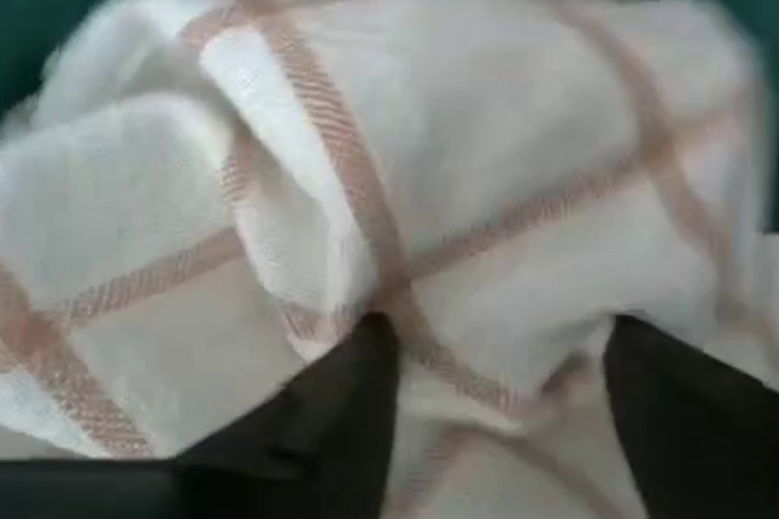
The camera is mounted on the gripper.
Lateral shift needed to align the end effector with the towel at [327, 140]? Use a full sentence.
Lining my fingers up with the towel at [327, 140] takes a sideways move of 3.0 centimeters left.
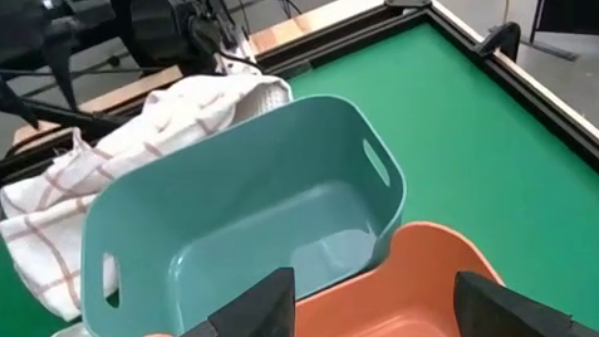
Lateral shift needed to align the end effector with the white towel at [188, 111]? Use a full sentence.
Lining my fingers up with the white towel at [188, 111] takes a sideways move of 18.5 centimeters left.
